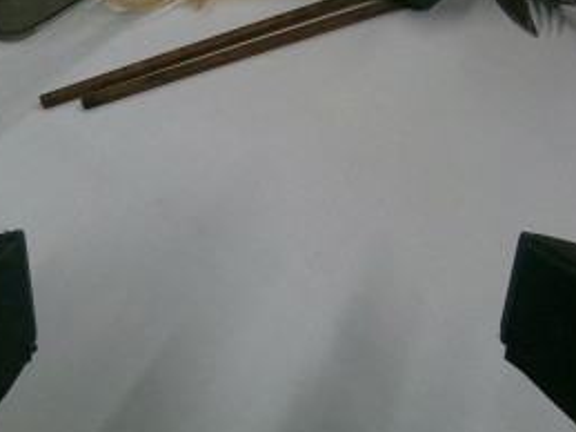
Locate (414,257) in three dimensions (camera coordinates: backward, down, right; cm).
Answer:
(-16.9, 1.4, 4.2)

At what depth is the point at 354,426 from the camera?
0.131m

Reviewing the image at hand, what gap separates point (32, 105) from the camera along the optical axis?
0.581 feet

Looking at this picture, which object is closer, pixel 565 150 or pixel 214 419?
pixel 214 419

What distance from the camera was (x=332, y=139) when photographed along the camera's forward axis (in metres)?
0.197

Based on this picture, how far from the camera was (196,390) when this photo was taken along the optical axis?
0.127 m

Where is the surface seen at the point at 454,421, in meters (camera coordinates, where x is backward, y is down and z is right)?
(-0.137, 0.056, 0.045)

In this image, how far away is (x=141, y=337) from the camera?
0.434 ft

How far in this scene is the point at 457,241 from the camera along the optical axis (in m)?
0.177

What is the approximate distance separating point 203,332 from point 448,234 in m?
0.094

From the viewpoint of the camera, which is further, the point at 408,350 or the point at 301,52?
the point at 301,52

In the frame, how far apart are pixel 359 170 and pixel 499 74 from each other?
10.6 centimetres

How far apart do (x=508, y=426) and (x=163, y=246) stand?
111 millimetres

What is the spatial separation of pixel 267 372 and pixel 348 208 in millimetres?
68

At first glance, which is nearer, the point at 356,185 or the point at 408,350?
the point at 408,350

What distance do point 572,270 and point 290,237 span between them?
97mm

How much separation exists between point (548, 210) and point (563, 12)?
162 mm

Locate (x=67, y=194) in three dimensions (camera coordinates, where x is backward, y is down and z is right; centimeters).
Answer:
(-15.6, -0.7, -7.5)

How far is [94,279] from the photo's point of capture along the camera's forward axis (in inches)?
5.50

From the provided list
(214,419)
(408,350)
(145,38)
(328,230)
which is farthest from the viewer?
(145,38)

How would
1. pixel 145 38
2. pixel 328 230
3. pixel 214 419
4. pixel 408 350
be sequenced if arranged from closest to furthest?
1. pixel 214 419
2. pixel 408 350
3. pixel 328 230
4. pixel 145 38

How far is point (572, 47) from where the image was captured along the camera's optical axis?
0.272 m

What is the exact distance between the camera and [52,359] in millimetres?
123
